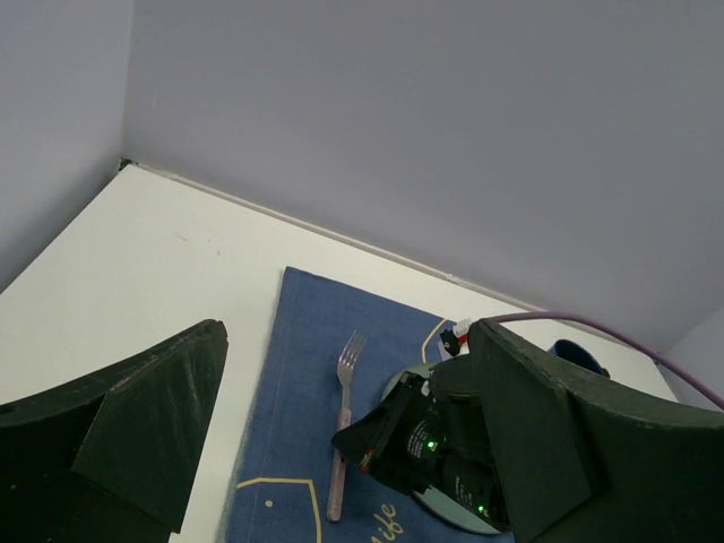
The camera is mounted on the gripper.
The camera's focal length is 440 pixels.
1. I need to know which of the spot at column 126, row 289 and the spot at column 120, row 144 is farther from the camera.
the spot at column 120, row 144
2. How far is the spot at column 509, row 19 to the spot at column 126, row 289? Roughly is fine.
roughly 0.61 metres
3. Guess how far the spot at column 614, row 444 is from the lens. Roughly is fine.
roughly 0.07 metres
